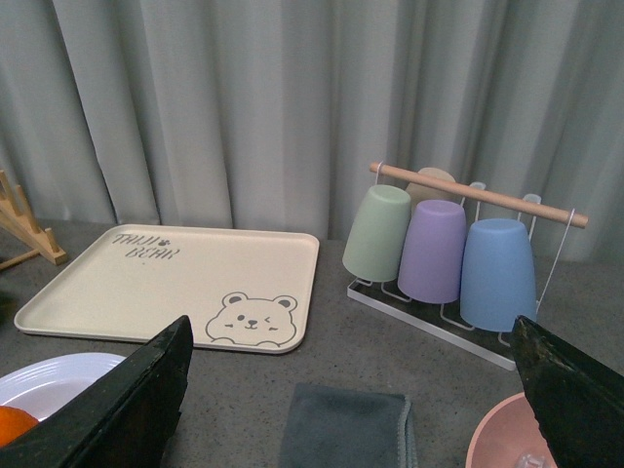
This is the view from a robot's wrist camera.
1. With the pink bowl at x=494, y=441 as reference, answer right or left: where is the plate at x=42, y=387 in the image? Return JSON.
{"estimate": "left"}
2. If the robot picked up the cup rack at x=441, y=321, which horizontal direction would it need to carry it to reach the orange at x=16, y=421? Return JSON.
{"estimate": "left"}
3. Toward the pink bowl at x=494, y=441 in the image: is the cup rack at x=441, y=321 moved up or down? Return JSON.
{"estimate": "down"}
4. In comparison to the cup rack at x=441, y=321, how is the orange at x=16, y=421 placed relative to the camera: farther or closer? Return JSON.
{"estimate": "closer"}
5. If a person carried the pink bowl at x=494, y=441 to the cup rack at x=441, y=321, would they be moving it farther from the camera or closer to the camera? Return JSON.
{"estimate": "farther"}
